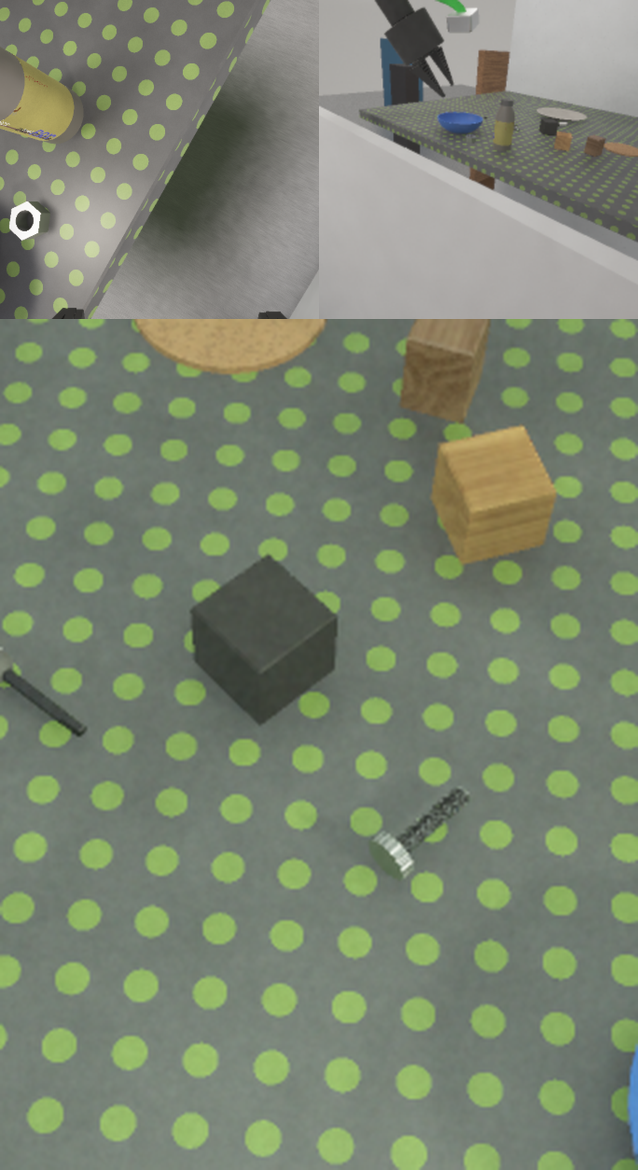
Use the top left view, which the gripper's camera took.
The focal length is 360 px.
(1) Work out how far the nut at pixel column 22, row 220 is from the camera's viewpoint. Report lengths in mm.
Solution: 286
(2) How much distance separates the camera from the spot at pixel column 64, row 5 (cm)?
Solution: 30.7
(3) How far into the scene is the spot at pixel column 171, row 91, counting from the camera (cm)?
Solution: 27.1
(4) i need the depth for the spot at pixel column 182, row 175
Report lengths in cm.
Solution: 104.9
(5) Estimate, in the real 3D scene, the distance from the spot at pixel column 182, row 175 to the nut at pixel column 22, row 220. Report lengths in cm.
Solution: 78.2
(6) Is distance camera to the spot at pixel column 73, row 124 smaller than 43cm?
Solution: Yes.
